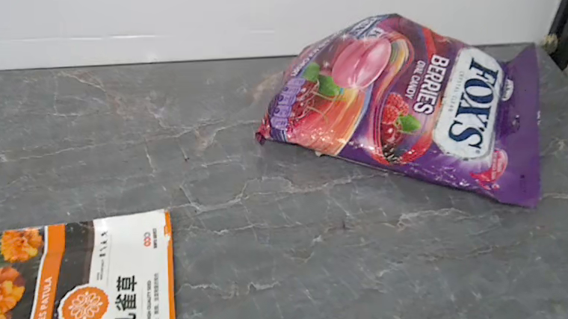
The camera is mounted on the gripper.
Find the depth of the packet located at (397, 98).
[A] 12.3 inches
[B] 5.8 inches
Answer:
[A] 12.3 inches
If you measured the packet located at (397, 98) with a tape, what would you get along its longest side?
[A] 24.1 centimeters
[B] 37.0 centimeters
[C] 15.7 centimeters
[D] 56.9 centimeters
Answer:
[C] 15.7 centimeters
